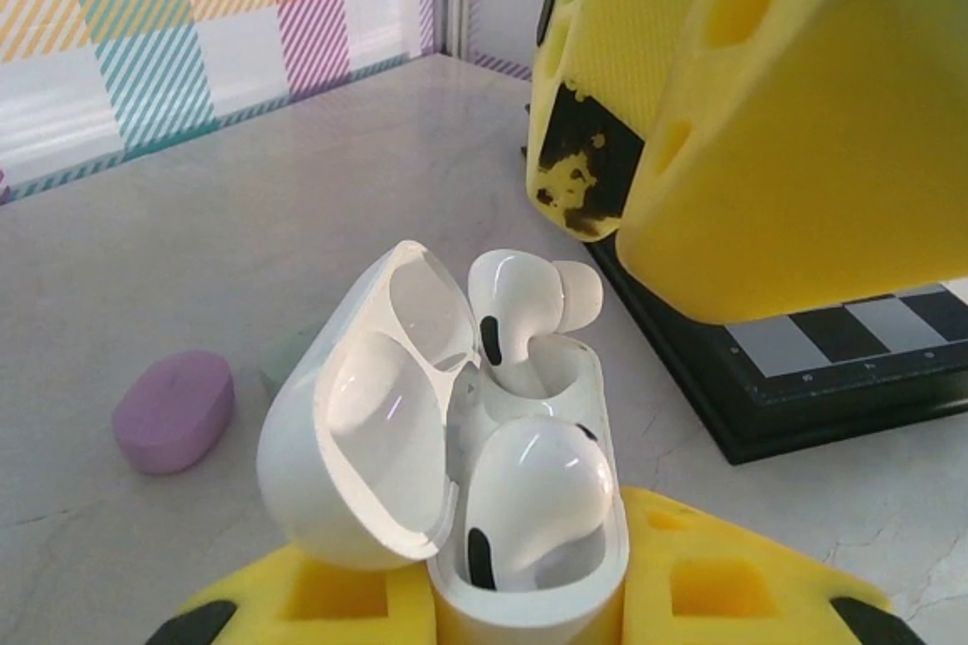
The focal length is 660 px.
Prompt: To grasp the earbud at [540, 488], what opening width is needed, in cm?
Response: 1.4 centimeters

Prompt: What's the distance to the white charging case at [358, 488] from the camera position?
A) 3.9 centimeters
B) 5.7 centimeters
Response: B

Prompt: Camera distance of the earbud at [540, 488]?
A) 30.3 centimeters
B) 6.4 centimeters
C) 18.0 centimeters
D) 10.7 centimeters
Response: B

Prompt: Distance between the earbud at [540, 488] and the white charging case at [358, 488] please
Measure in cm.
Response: 1.7 centimeters

